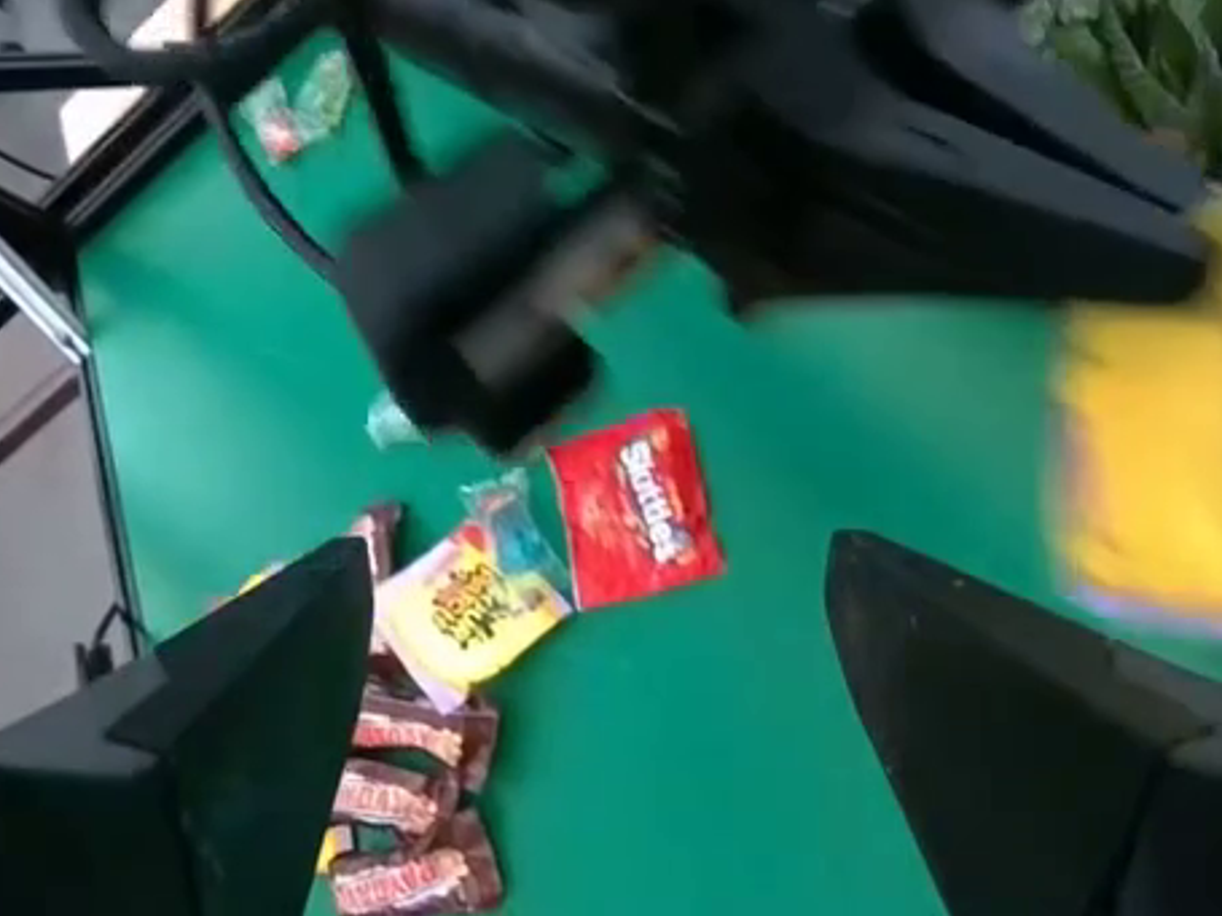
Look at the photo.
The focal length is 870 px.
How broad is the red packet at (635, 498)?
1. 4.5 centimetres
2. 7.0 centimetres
2.

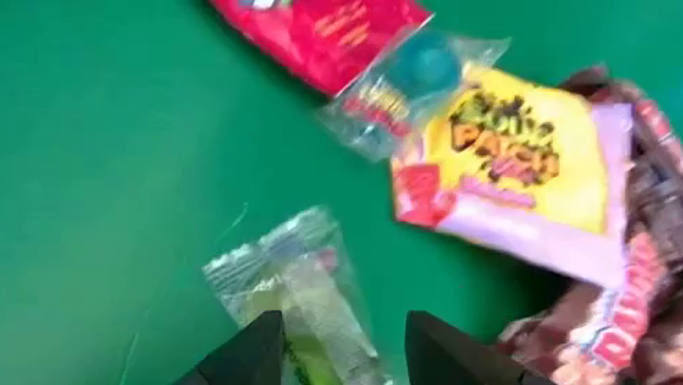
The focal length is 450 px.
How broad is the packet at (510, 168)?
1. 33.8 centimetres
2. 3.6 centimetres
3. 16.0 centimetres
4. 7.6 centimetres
4.

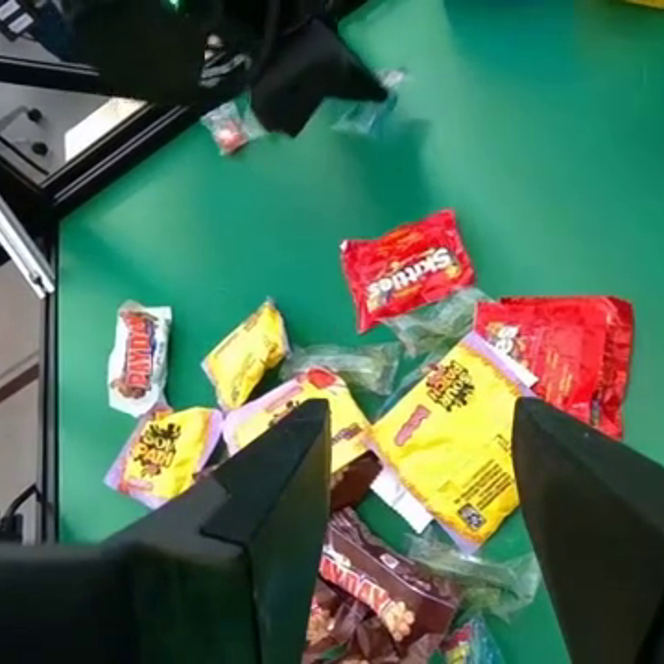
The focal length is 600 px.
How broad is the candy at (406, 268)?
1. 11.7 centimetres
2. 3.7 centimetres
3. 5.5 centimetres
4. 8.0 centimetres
4.

